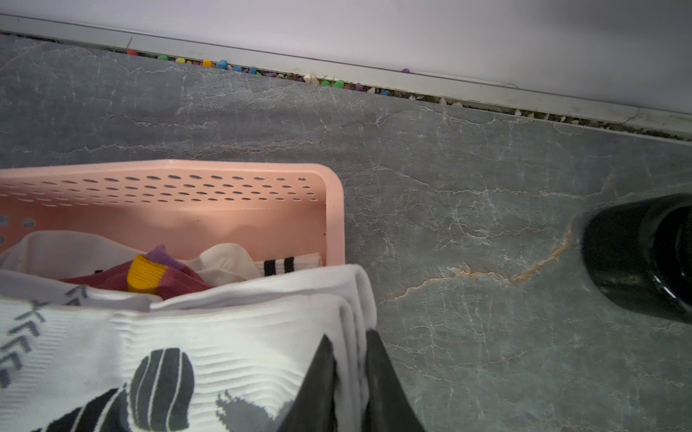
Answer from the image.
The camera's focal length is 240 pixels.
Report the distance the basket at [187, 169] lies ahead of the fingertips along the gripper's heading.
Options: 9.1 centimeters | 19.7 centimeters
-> 9.1 centimeters
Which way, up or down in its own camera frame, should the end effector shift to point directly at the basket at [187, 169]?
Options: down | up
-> up
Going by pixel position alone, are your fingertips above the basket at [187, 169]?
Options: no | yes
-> no
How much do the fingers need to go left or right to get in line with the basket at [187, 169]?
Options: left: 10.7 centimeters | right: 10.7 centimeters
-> left: 10.7 centimeters
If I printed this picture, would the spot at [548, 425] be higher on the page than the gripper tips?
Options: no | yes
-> no
